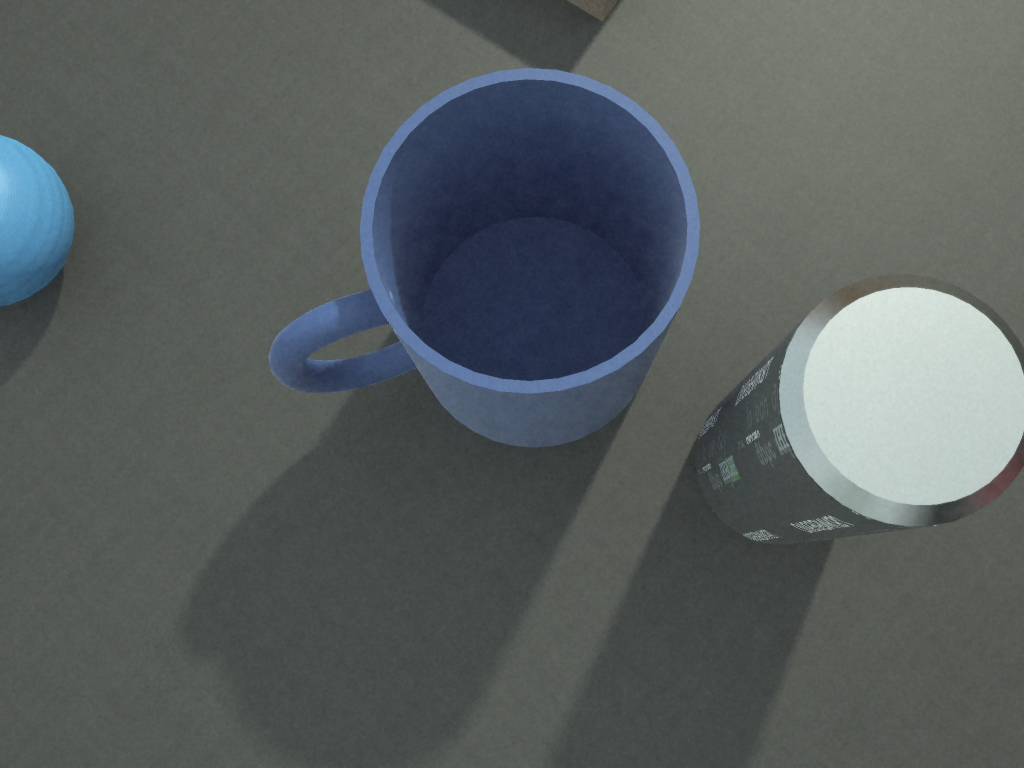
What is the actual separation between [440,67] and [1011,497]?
0.243 metres

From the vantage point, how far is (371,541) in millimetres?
343

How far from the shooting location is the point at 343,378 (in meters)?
0.317

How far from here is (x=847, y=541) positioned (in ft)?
1.110

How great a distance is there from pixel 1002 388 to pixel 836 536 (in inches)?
2.63

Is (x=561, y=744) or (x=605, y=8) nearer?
(x=561, y=744)

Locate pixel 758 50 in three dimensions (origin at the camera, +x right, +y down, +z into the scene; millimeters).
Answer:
(87, -118, 370)

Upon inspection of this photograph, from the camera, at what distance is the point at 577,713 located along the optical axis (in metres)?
0.331

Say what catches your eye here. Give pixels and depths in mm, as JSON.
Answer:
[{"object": "mug", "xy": [515, 258], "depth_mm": 355}]

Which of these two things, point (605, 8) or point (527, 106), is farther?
point (605, 8)

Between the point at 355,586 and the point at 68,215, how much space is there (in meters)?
0.153

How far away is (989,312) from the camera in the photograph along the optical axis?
0.710 ft

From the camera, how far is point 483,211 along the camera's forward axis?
1.119 ft

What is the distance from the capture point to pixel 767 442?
0.763ft

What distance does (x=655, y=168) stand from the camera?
26.8 cm

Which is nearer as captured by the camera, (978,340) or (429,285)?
(978,340)

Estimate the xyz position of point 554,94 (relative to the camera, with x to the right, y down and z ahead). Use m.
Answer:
(0.011, -0.074, 0.265)

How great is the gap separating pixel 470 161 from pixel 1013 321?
192 millimetres
